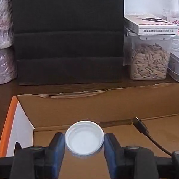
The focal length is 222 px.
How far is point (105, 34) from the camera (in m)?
0.490
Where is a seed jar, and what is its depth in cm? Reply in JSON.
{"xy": [150, 58], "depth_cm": 51.1}
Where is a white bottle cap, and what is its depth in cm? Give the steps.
Position in the image: (84, 138)
Endpoints: (84, 120), (84, 157)
Size in pixels = 157 − 120 = 37 px
Real size ≈ 2.4 cm
Distance from the camera = focal length × real size / size in pixels = 222 × 2.4 / 37 = 14.4 cm
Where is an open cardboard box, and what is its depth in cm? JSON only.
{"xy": [116, 99], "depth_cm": 35.9}
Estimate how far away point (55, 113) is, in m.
0.355
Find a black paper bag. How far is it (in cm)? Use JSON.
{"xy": [68, 11], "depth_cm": 46.8}
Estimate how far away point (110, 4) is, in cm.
46.0
